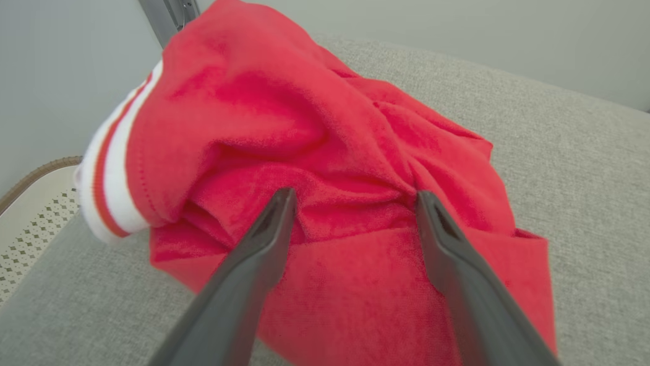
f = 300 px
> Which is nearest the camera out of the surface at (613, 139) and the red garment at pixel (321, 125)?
the red garment at pixel (321, 125)
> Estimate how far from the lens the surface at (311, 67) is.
0.118 m
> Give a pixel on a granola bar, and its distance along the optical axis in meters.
The camera can't see the granola bar from here.
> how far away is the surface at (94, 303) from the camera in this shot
0.143 m
